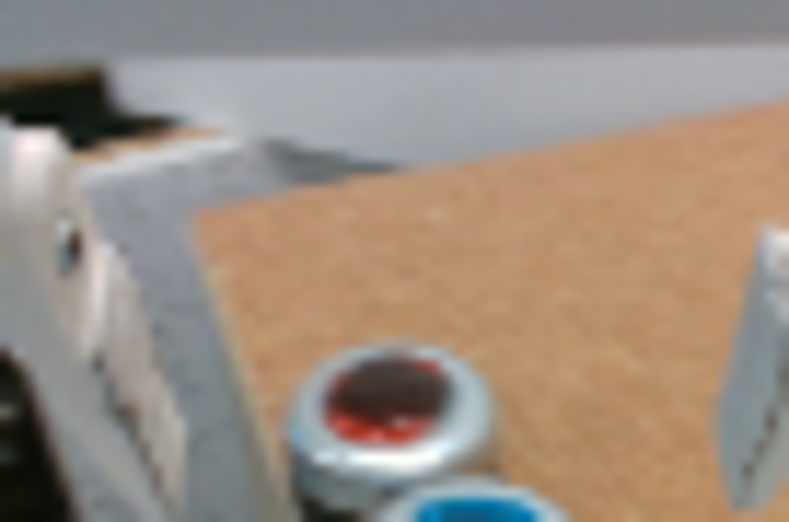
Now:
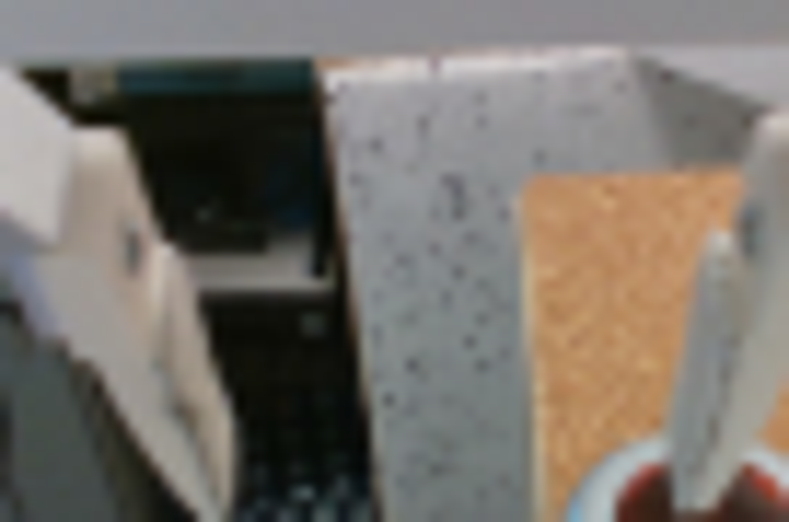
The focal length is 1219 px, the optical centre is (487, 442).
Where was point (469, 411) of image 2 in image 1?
[184, 497]
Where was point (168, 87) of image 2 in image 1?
out of view
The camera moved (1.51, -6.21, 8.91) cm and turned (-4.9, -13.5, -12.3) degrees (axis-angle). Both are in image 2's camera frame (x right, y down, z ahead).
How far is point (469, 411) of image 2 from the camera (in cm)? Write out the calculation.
Same point in image 1: (184, 497)
Lens distortion: small
Corrected for the turn = (184, 497) rotated by (4.9, 13.5, 12.3) degrees = (481, 359)
Parallax in y = 359 - 411 = -52 px
Pixels from centre = 359 - 442 = -83 px
Depth = (focal length × move down - pixels from centre × move ahead) / parallax = (1219 × (-6.21) - (-83) × 8.91) / (-52) = (-7569.99 - (-739.53)) / (-52) = -6830.46 / (-52) = 131.4 cm
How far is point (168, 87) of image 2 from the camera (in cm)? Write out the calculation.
Same point in image 1: out of view, so can't triangulate
Depth ≈ 144.9 cm
